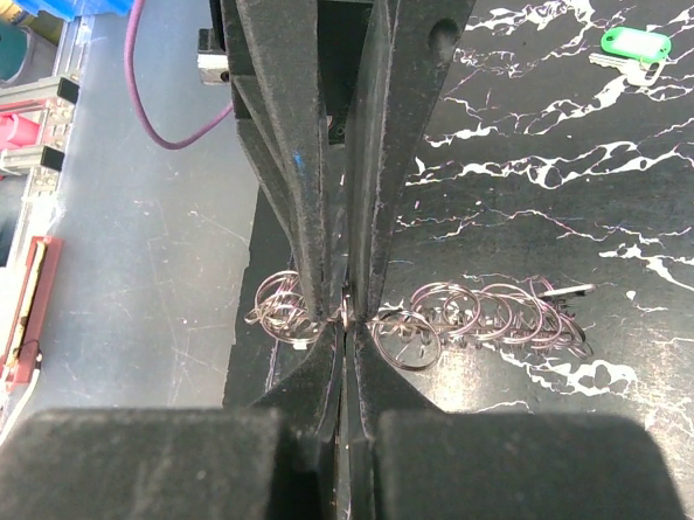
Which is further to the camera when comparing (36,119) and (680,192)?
(36,119)

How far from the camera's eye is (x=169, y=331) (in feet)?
1.70

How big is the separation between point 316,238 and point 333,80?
0.06m

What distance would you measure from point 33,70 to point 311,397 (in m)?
2.26

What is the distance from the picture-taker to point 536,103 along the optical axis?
1.245 feet

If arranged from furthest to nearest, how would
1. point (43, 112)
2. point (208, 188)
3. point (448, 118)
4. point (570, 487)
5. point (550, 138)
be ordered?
1. point (43, 112)
2. point (208, 188)
3. point (448, 118)
4. point (550, 138)
5. point (570, 487)

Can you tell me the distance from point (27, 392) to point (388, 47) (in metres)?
0.72

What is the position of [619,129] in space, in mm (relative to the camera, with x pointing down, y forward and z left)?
(-100, 347, -208)

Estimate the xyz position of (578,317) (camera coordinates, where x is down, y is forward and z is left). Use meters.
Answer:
(0.042, 0.334, -0.171)

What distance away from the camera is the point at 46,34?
73.20 inches

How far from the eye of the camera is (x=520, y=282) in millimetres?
358

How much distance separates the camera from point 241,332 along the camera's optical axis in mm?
472

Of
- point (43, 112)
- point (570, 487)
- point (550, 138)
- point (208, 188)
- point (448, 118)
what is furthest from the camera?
point (43, 112)

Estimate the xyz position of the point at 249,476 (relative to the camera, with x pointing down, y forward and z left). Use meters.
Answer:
(0.014, 0.030, 0.006)

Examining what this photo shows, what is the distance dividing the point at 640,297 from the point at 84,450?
366 millimetres

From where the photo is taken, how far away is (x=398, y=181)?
123 mm

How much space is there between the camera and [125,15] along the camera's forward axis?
0.68m

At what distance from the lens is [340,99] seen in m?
0.16

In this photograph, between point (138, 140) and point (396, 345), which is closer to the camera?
point (396, 345)

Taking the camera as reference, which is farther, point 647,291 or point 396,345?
point 396,345

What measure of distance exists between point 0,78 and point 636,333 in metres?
2.28

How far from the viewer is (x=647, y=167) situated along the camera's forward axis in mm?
333

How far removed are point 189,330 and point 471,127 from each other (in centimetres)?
35.8
